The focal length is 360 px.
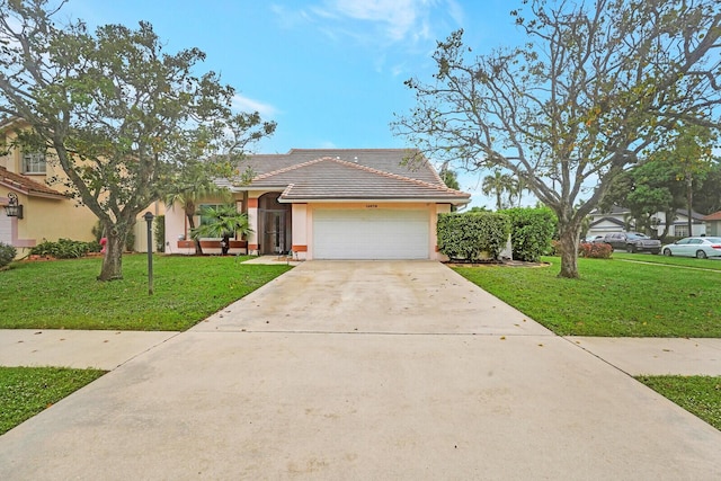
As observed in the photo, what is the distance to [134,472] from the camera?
7.44 feet

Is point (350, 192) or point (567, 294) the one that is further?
point (350, 192)

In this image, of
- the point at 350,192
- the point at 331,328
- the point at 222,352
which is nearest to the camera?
the point at 222,352

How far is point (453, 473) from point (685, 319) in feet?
19.9

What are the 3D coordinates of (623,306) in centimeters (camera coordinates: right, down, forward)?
(495, 125, 681)

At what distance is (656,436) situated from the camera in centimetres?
267

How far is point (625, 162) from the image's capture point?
845 centimetres

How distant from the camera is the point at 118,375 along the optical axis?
372cm

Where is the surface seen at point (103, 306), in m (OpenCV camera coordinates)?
(-4.69, 1.21, 6.59)

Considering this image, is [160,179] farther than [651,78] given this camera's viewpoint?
Yes

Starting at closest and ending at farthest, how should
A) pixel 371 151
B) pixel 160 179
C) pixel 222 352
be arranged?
pixel 222 352, pixel 160 179, pixel 371 151

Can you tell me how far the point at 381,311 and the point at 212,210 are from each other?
12.2 meters

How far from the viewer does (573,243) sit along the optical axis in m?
10.5

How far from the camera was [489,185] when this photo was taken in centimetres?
2845

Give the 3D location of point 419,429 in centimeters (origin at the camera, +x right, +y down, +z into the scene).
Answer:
(45, 144, 275)

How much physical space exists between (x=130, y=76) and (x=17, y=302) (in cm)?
527

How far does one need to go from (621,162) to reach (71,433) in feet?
34.7

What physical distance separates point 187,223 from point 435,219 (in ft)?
38.7

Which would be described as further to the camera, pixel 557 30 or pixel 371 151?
pixel 371 151

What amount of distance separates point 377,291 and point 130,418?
19.6 ft

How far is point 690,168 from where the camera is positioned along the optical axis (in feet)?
24.0

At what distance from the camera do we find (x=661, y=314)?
626 cm

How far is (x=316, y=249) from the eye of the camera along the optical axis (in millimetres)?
15250
